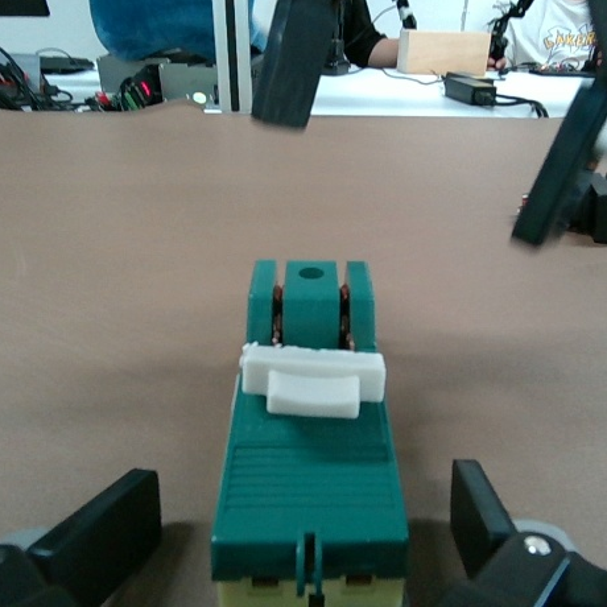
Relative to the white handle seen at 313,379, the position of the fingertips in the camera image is lower.
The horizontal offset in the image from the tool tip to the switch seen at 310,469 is 0.4 cm right.
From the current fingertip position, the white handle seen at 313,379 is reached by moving 0.4 cm right, 4.3 cm up and 2.8 cm back.
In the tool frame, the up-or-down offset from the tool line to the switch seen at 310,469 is 2.4 cm up.
